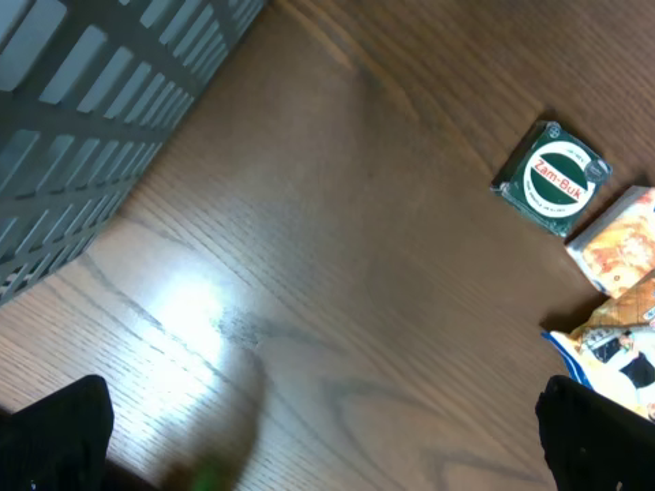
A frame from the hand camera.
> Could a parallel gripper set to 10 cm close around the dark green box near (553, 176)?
yes
